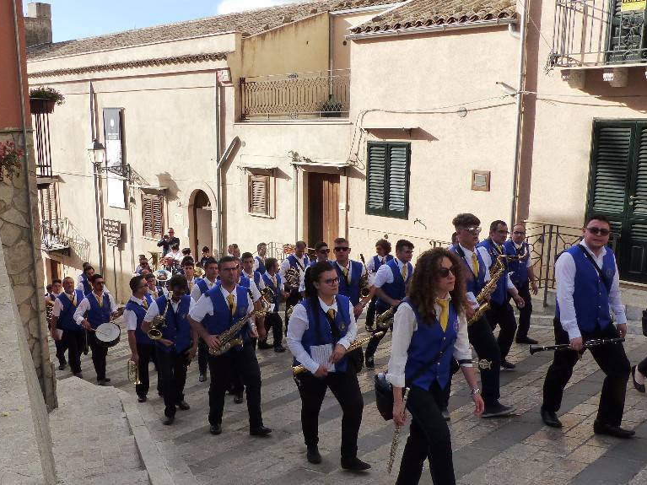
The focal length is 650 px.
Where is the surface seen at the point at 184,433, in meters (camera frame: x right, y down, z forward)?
(-1.63, 2.24, 7.50)

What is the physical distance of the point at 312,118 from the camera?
55.5 feet

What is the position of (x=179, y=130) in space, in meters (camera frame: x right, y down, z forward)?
(-4.46, -3.47, 19.73)

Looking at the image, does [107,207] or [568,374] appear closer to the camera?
[568,374]

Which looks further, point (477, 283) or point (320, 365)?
point (477, 283)

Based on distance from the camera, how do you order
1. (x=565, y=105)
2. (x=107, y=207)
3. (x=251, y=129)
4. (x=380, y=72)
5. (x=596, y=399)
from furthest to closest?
(x=107, y=207), (x=251, y=129), (x=380, y=72), (x=565, y=105), (x=596, y=399)

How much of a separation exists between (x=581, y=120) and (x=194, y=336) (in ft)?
26.2

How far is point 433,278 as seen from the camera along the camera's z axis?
456 centimetres

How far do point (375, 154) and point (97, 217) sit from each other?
43.2 ft

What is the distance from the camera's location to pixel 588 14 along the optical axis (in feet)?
37.5

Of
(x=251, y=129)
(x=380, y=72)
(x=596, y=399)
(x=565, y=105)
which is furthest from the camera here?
(x=251, y=129)

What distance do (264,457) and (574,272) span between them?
3.36 m

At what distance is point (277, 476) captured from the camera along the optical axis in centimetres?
580

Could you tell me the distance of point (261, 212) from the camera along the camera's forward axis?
1776cm

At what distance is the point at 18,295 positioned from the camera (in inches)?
308

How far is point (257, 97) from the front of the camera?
1783cm

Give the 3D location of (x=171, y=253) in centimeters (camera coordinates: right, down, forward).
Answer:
(-436, 31, 1830)

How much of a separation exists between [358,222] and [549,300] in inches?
224

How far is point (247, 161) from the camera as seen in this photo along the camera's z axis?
17857 mm

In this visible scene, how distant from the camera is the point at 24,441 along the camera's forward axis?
286cm

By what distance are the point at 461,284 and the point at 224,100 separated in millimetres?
14714

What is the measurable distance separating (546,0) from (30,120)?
9.09m
